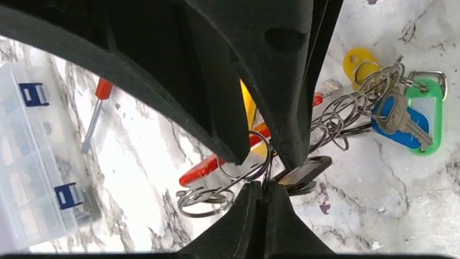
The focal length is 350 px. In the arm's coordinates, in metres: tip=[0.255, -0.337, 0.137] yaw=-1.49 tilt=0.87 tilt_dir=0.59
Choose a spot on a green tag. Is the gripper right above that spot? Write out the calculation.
Green tag: pixel (428, 103)
Spot straight below the gripper: (356, 152)
Offset right in the picture ≈ 0.046 m
Offset up in the picture ≈ 0.036 m
Picture right, in the arm's axes = (cos(yaw), sin(yaw)) = (cos(-1.49), sin(-1.49)) = (0.081, -0.997)
Picture up, in the arm's axes = (-sin(yaw), cos(yaw)) = (0.997, 0.081)
Move = offset right · picture right + offset up · picture up = 0.046 · (0.081, -0.997) + 0.036 · (0.997, 0.081) = (0.040, -0.043) m
Goal = tip + move = (0.255, -0.337) + (0.040, -0.043) = (0.295, -0.380) m
Distance to move = √(0.040² + (-0.043)²) = 0.059 m
Lined up (within 0.02 m)? 0.059 ≥ 0.02, so no
